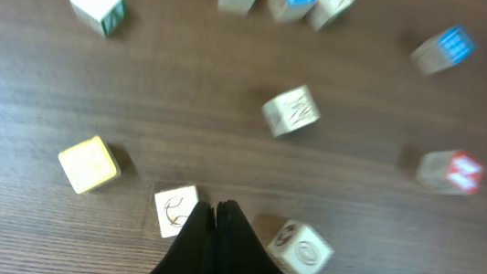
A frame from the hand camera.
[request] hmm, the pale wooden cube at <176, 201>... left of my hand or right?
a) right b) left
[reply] b
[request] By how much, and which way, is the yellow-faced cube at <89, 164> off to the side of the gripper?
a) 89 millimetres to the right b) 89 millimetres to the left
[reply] b
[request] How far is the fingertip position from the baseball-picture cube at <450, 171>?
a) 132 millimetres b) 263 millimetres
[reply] b
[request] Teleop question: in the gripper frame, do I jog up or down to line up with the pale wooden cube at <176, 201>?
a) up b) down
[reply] b
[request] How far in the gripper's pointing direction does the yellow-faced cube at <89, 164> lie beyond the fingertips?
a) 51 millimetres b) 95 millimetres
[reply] b
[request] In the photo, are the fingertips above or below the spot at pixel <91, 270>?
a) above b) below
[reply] a
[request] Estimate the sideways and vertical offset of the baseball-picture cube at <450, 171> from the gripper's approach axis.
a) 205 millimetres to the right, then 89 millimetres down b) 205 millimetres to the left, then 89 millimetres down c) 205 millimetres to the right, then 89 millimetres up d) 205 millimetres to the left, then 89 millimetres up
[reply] a
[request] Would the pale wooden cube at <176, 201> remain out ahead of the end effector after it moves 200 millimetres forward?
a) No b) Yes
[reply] a
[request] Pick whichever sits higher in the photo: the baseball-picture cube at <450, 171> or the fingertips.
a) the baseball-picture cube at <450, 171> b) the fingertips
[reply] a
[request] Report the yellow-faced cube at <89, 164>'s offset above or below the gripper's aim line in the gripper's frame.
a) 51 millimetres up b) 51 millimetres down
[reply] b
